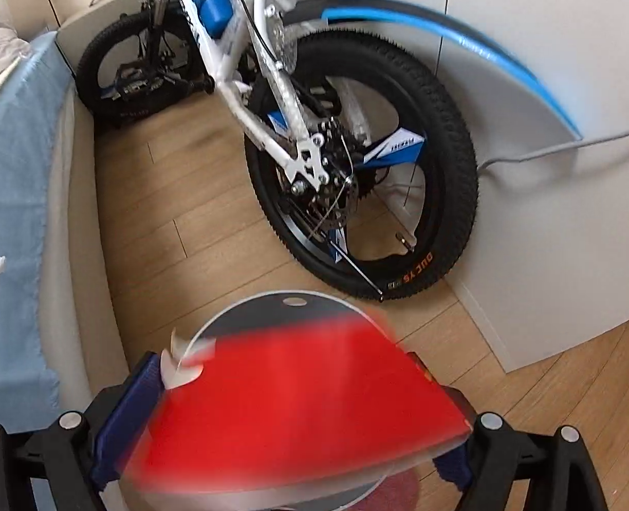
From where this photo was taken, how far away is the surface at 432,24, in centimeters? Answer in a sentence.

From the lens, the surface at 432,24 is about 23.1 centimeters away.

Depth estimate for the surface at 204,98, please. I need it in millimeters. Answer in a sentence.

From the viewpoint of this photo, the surface at 204,98 is 961 millimeters away.

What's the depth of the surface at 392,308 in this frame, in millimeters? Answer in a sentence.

The surface at 392,308 has a depth from the camera of 588 millimeters.

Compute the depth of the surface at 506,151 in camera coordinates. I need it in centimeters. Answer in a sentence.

The surface at 506,151 lies at roughly 32.4 centimeters from the camera.

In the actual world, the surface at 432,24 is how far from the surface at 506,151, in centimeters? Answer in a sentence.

Between the surface at 432,24 and the surface at 506,151, the distance is 17.8 centimeters.

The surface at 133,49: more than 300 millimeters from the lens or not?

Yes

